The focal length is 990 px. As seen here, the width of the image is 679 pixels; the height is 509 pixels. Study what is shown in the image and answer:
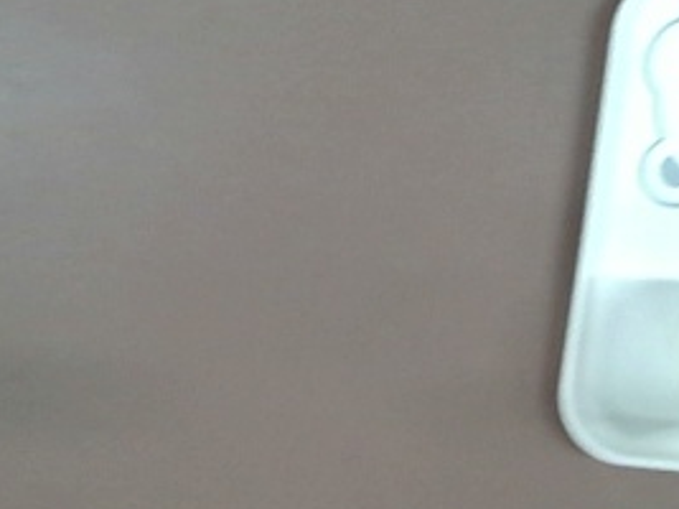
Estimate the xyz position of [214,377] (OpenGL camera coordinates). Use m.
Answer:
(-0.058, -0.058, -0.456)

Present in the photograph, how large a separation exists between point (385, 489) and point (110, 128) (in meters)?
0.208

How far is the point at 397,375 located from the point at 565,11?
0.178 m

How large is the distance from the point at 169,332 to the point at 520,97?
19.0cm

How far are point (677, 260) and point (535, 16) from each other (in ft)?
0.412

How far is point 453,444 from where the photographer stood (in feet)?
1.493

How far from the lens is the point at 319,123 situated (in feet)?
1.454

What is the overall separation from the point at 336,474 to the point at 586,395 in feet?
0.396

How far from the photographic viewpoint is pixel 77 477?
0.463 m

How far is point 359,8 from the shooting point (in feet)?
1.436

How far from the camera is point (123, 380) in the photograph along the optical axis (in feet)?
1.503

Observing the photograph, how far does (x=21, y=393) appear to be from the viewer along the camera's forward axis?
0.461 m

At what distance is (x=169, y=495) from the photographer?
1.518 ft

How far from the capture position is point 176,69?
443 millimetres

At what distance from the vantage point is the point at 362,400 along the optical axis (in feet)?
1.492

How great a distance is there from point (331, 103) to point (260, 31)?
0.044 meters

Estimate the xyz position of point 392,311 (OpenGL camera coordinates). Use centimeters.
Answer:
(2.4, -2.7, -45.0)

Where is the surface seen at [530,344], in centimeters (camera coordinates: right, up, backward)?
(8.7, -4.2, -44.9)
